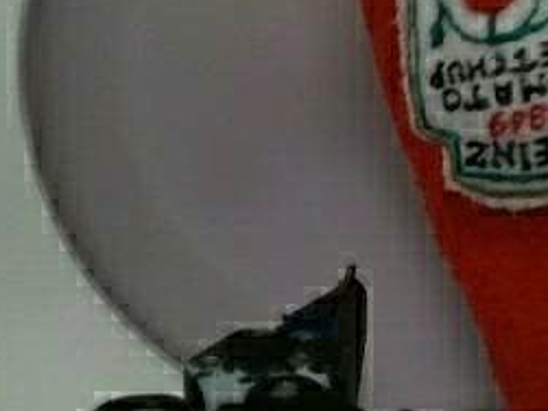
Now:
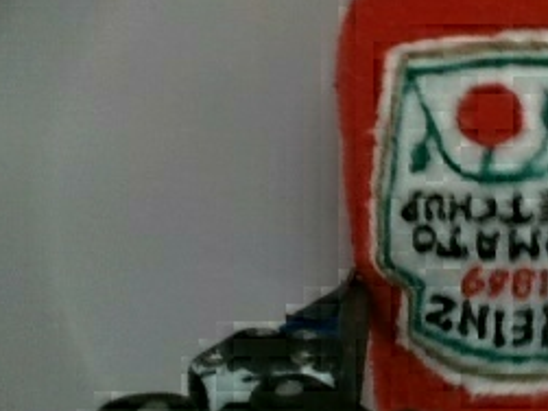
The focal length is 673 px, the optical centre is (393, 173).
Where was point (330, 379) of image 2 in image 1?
on the gripper
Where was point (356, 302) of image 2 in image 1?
on the gripper
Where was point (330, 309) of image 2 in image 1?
on the gripper
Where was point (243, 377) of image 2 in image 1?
on the gripper
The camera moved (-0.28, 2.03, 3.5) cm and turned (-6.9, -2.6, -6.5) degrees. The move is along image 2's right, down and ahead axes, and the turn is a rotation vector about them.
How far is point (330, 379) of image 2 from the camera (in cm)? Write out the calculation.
Match in image 1: it moves with the camera, so can't triangulate
Depth by eye ≈ 10.9 cm
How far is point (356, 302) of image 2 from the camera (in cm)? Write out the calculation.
Match in image 1: it moves with the camera, so can't triangulate
Depth by eye ≈ 14.4 cm
